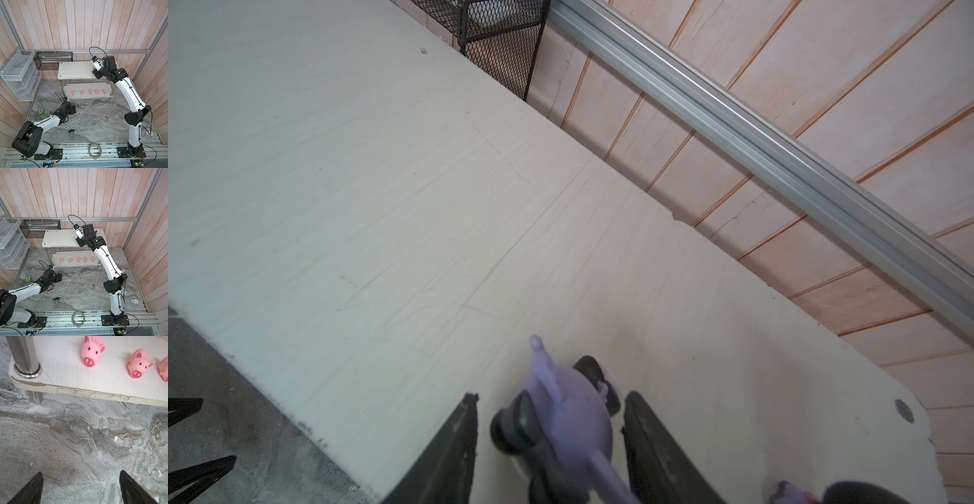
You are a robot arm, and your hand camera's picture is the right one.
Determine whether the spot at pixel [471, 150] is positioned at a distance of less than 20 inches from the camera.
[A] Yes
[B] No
A
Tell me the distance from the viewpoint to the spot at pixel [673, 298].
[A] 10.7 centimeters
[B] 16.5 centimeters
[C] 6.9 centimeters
B
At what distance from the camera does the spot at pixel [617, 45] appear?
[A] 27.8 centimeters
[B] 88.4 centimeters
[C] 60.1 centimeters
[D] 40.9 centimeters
A
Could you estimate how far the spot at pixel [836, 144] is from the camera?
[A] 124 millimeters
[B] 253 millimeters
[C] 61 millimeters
B
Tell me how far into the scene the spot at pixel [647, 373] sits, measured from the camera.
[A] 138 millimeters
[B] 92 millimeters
A
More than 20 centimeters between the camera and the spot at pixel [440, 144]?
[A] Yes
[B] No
B
